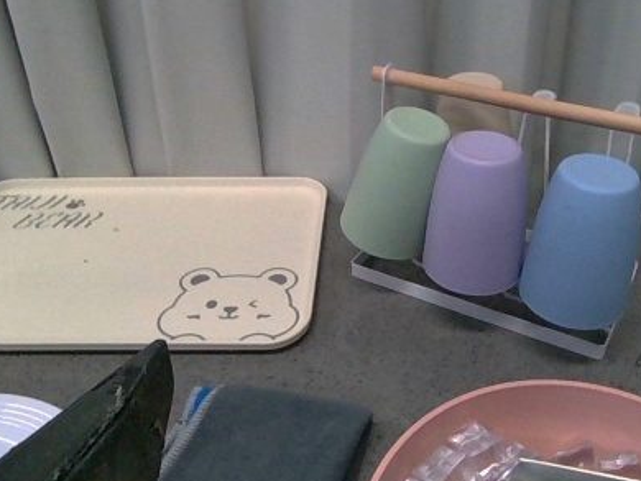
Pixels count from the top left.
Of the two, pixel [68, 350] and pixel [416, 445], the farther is pixel [68, 350].
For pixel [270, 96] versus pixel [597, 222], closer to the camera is pixel [597, 222].
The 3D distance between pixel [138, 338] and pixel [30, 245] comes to twenty centimetres.
